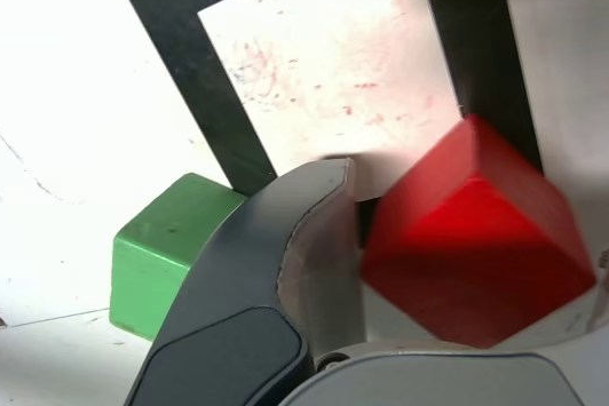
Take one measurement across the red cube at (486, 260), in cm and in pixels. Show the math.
Physical size ≈ 5.3 cm
Endpoints: (403, 176), (542, 316)
Size in the image = √((542 - 403)² + (316 - 176)²) = 197 px
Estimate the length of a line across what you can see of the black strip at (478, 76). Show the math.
Physical size ≈ 1.8 cm
Endpoints: (453, 82), (520, 68)
Size in the image = √((520 - 453)² + (82 - 68)²) = 68 px
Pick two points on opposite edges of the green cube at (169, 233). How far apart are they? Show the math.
Physical size ≈ 5.4 cm
Endpoints: (112, 322), (205, 179)
Size in the image = √((205 - 112)² + (322 - 179)²) = 171 px
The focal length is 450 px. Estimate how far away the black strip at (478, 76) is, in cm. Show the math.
Distance = focal length × physical size / size in the image = 450 × 1.8 / 68 = 11.9 cm
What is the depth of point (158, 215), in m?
0.133
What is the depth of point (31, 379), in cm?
24.6
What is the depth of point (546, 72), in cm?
11.6
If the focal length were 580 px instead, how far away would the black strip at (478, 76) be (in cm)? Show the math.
Distance = focal length × physical size / size in the image = 580 × 1.8 / 68 = 15.4 cm
